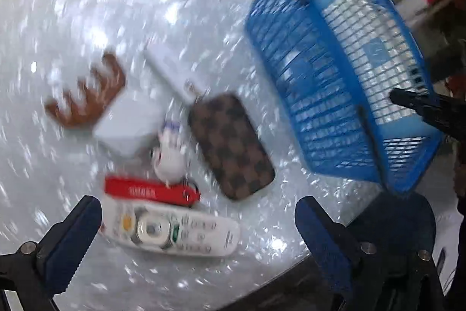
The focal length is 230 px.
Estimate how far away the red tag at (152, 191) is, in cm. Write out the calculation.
True size ≈ 9.4 cm
Edge pixels: (103, 185), (200, 197)
Apparent size = √((200 - 103)² + (197 - 185)²) = 98 px
Distance = focal length × true size / apparent size = 230 × 9.4 / 98 = 22.1 cm
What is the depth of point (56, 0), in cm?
24.1
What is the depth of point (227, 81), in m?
0.27
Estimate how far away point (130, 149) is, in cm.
20.2
